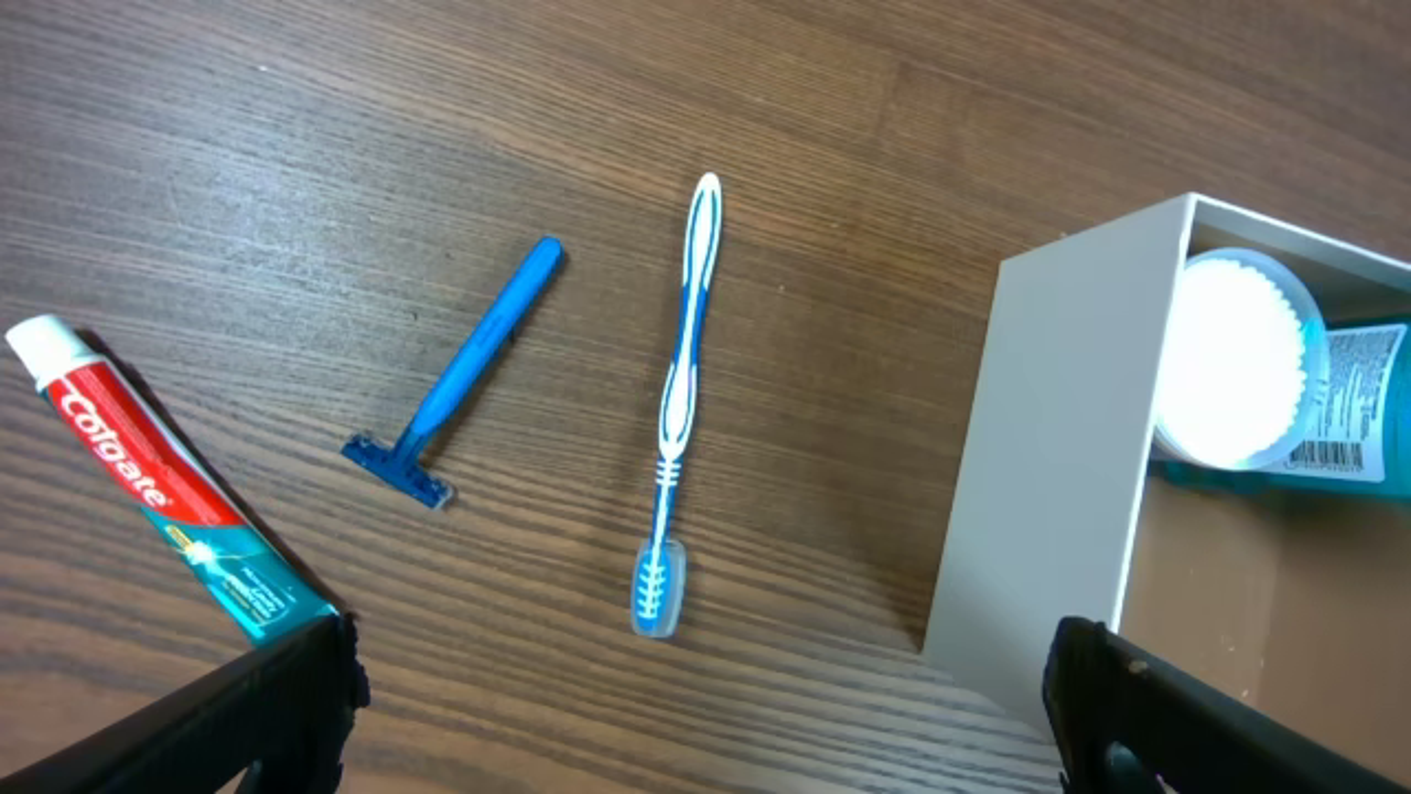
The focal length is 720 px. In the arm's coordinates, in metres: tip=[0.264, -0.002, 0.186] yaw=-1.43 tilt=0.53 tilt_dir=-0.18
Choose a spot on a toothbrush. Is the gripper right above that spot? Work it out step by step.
Toothbrush: pixel (658, 574)
Where the gripper would land: (611, 505)
Error right in the image ~ 0.016 m
Error up in the image ~ -0.024 m
Image right, in the arm's axes = (cos(yaw), sin(yaw)) = (cos(-1.43), sin(-1.43)) = (0.140, -0.990)
Image up, in the arm's axes = (-sin(yaw), cos(yaw)) = (0.990, 0.140)
Move = error right * image right + error up * image up = 0.016 * (0.140, -0.990) + (-0.024) * (0.990, 0.140) = (-0.022, -0.019) m
Goal = tip + move = (0.264, -0.002) + (-0.022, -0.019) = (0.242, -0.021) m
Distance to move = sqrt((-0.022)**2 + (-0.019)**2) = 0.029 m
Lined up (within 0.02 m)? 0.029 >= 0.02, so no
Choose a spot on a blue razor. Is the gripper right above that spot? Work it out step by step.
Blue razor: pixel (393, 464)
Where the gripper would land: (611, 505)
Error right in the image ~ -0.081 m
Error up in the image ~ 0.017 m
Image right, in the arm's axes = (cos(yaw), sin(yaw)) = (cos(-1.43), sin(-1.43)) = (0.140, -0.990)
Image up, in the arm's axes = (-sin(yaw), cos(yaw)) = (0.990, 0.140)
Move = error right * image right + error up * image up = -0.081 * (0.140, -0.990) + 0.017 * (0.990, 0.140) = (0.005, 0.083) m
Goal = tip + move = (0.264, -0.002) + (0.005, 0.083) = (0.269, 0.081) m
Distance to move = sqrt(0.005**2 + 0.083**2) = 0.083 m
Lined up (within 0.02 m)? 0.083 >= 0.02, so no
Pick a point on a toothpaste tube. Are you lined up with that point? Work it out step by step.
Toothpaste tube: pixel (192, 514)
Where the gripper would land: (611, 505)
Error right in the image ~ -0.147 m
Error up in the image ~ -0.001 m
Image right, in the arm's axes = (cos(yaw), sin(yaw)) = (cos(-1.43), sin(-1.43)) = (0.140, -0.990)
Image up, in the arm's axes = (-sin(yaw), cos(yaw)) = (0.990, 0.140)
Move = error right * image right + error up * image up = -0.147 * (0.140, -0.990) + (-0.001) * (0.990, 0.140) = (-0.022, 0.145) m
Goal = tip + move = (0.264, -0.002) + (-0.022, 0.145) = (0.242, 0.143) m
Distance to move = sqrt((-0.022)**2 + 0.145**2) = 0.147 m
Lined up (within 0.02 m)? 0.147 >= 0.02, so no
